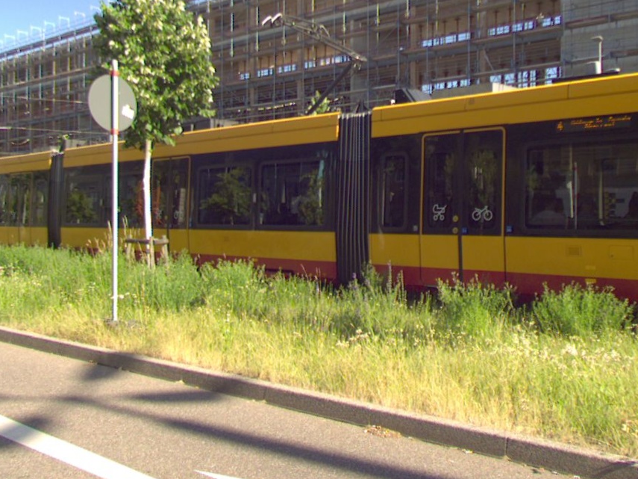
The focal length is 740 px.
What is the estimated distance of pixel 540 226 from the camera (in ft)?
34.9

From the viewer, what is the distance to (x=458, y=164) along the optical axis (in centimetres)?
1141

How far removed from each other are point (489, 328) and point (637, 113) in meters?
3.51

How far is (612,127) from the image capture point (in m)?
9.83

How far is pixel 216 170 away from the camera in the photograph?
1556cm

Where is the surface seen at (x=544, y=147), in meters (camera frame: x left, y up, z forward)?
(-3.17, 1.26, 10.41)

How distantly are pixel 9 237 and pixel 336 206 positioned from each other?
13354 mm

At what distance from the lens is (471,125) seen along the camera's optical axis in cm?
1125

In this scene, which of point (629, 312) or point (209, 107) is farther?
point (209, 107)

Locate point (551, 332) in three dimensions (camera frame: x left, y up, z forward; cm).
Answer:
(-296, -113, 953)

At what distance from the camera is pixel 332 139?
1343 cm

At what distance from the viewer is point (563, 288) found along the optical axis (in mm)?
10220

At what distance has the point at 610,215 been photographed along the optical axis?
966 cm

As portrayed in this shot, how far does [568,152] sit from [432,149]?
6.73 feet

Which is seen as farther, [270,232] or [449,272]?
[270,232]

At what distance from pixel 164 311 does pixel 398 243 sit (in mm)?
4382

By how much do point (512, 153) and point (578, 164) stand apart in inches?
38.1

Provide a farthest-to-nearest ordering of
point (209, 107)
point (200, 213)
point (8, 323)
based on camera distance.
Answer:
1. point (200, 213)
2. point (209, 107)
3. point (8, 323)

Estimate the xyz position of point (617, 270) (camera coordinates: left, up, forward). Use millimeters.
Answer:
(-3880, -386, 9687)

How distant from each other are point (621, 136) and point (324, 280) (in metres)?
5.83

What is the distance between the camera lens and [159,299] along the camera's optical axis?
8.22 m

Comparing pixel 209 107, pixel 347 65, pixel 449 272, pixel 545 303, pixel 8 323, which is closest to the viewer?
pixel 8 323

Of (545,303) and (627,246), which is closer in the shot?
(627,246)
